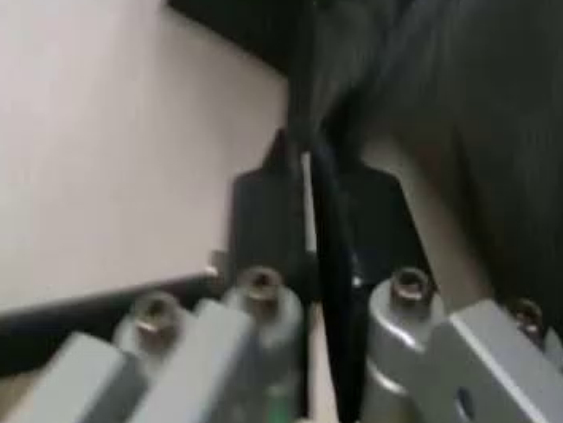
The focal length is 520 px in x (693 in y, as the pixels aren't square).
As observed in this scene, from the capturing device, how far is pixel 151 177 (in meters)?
0.388

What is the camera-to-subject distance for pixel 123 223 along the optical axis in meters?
0.393

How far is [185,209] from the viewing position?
1.360 feet

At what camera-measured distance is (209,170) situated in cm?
41.1

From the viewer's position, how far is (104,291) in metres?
0.407

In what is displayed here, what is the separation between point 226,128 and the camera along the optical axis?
398 mm
